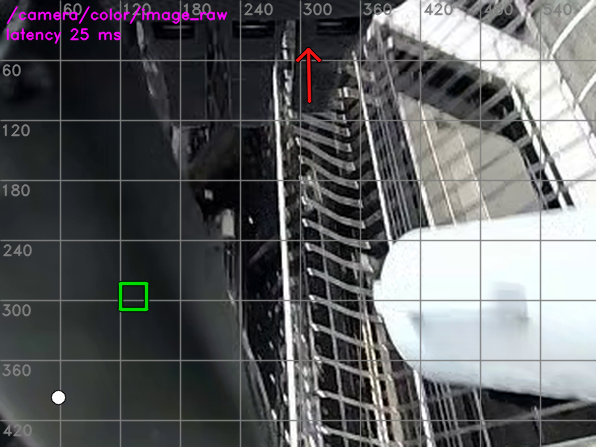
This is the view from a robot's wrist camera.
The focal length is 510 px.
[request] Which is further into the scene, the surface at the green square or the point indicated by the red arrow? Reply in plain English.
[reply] The point indicated by the red arrow, by depth.
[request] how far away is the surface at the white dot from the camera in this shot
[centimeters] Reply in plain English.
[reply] The camera is 6.3 centimeters from the surface at the white dot.
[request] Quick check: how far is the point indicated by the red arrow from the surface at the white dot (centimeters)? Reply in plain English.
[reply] It's about 9.9 centimeters.
